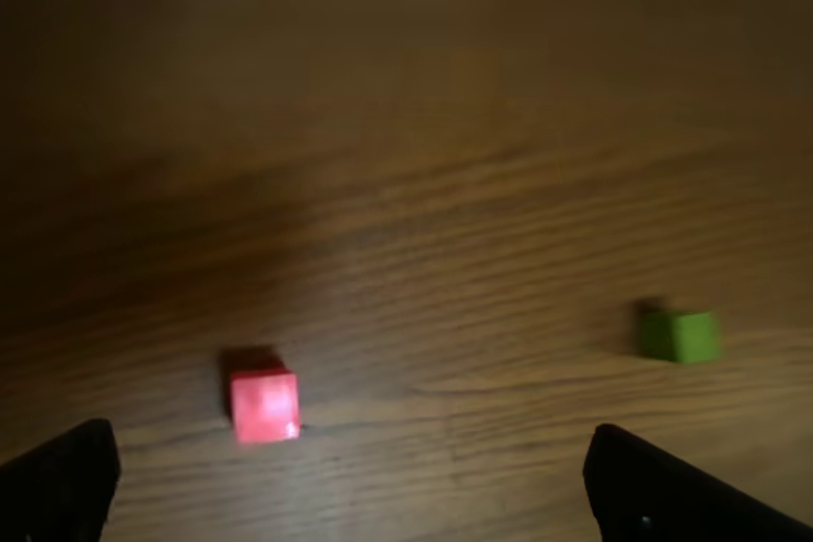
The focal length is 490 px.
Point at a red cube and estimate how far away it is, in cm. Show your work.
Position in the image: (262, 389)
Edge pixels: (262, 371), (268, 442)
Apparent size = √((268 - 262)² + (442 - 371)²) = 71 px
True size ≈ 2.9 cm
Distance = focal length · true size / apparent size = 490 · 2.9 / 71 = 20.0 cm
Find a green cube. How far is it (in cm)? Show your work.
Position in the image: (678, 333)
Edge pixels: (679, 312), (679, 362)
Apparent size = 362 - 312 = 50 px
True size ≈ 2.7 cm
Distance = focal length · true size / apparent size = 490 · 2.7 / 50 = 26.5 cm
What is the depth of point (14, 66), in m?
0.208
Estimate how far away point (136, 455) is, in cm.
20.9
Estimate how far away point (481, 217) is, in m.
0.264
